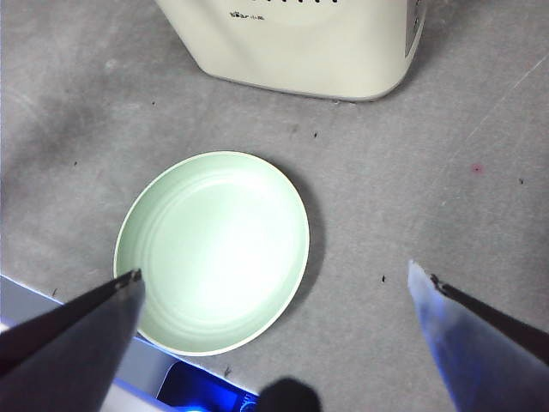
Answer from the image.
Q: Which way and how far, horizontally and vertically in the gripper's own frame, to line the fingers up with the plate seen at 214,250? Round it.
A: left by 7 cm and down by 11 cm
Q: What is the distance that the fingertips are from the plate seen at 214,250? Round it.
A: 26 cm
